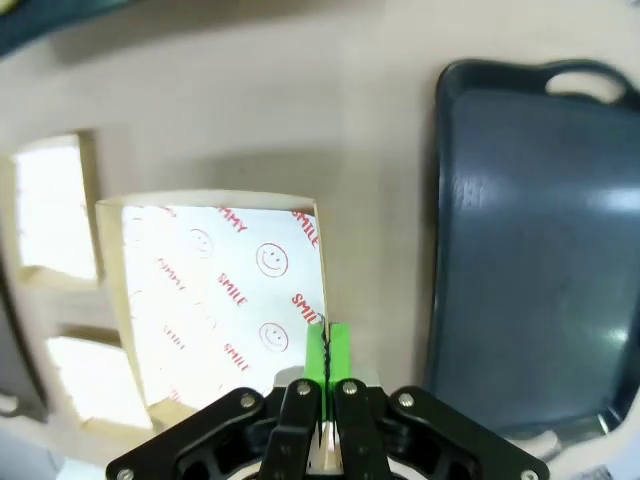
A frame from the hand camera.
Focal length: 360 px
What's the camera depth reading for the spot at pixel 391,225? Measure in millimetres. No need to be exact. Don't use digits.
Two hundred seventy-eight millimetres.
Camera-wise, the spot at pixel 464,228 or the spot at pixel 283,268, which is closer?
The spot at pixel 283,268.
Does the camera see the spot at pixel 145,243 from a shorter distance than the spot at pixel 574,229?
Yes.
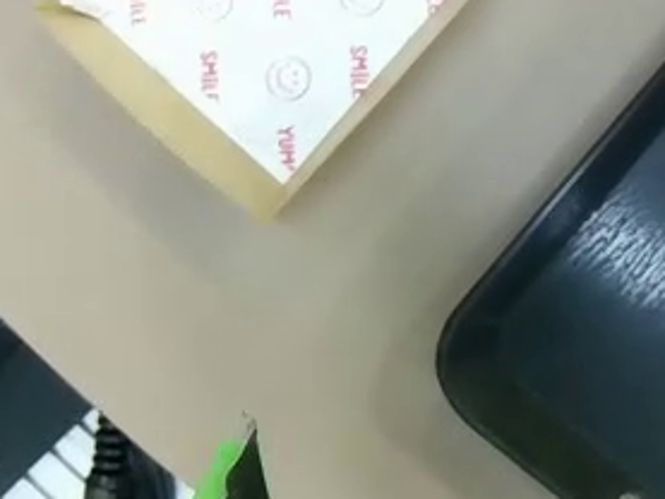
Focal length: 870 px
What's the camera depth reading for the spot at pixel 229,322? Measure in millimetres. No need to be exact. Don't use digits.
Three hundred fifty-one millimetres.
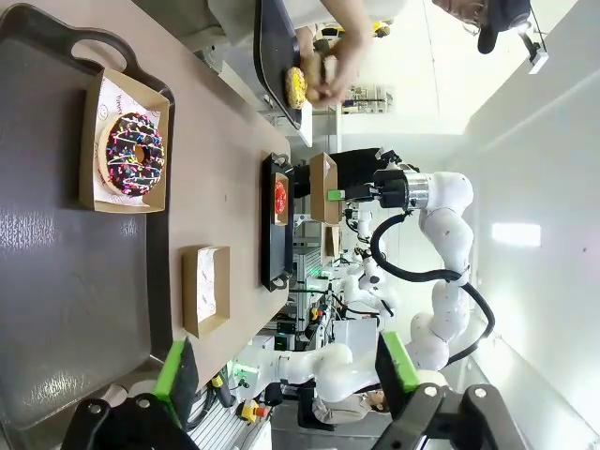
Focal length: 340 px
What's the camera depth reading for the spot at pixel 536,200? Measure in millimetres. No need to be exact. Don't use digits.
Two thousand four hundred forty-five millimetres.
